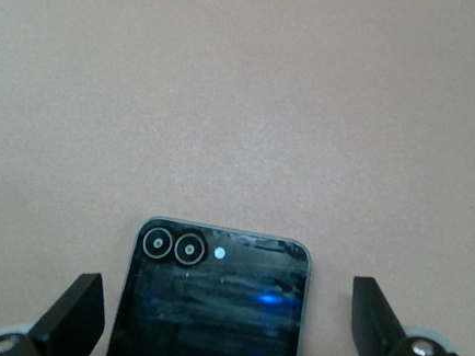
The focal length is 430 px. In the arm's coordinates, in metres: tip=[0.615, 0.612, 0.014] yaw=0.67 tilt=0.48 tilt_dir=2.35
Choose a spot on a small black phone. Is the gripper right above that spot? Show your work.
Small black phone: at (204, 318)
Going straight down, the gripper lands at: (233, 287)
Error right in the picture ≈ -0.012 m
Error up in the picture ≈ -0.011 m
Picture right, in the arm's axes = (cos(yaw), sin(yaw)) = (cos(0.67), sin(0.67)) = (0.784, 0.621)
Picture up, in the arm's axes = (-sin(yaw), cos(yaw)) = (-0.621, 0.784)
Move = error right × picture right + error up × picture up = -0.012 × (0.784, 0.621) + (-0.011) × (-0.621, 0.784) = (-0.003, -0.016) m
New position = tip + move = (0.615, 0.612) + (-0.003, -0.016) = (0.612, 0.596) m
Distance to move = √((-0.003)² + (-0.016)²) = 0.016 m
Lined up (within 0.02 m)? 0.016 < 0.02, so yes
